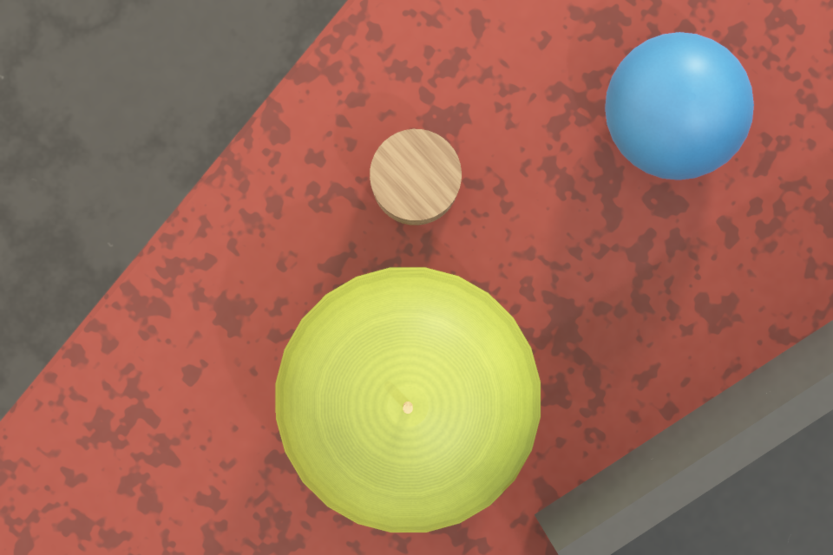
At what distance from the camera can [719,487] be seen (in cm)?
47.9

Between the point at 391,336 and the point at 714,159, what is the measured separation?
0.360 feet

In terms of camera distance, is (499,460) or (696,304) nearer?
(499,460)

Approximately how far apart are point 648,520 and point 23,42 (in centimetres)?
89.2

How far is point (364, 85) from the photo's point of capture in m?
0.484

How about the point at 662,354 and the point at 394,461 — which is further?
the point at 662,354

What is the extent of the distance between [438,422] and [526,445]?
0.105ft

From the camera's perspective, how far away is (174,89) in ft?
3.903

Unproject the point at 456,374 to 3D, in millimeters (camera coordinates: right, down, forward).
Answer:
(11, 25, 416)

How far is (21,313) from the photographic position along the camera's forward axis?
3.890 ft

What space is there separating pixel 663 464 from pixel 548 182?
0.326 feet

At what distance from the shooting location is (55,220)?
1.187 meters

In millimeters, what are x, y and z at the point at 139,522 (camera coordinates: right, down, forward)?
(-84, 74, 481)

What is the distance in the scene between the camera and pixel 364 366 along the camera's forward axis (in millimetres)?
416

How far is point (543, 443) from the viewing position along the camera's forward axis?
0.482 m

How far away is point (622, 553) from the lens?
1.570 feet

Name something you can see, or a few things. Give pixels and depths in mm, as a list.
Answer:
- ball (679, 106): 442 mm
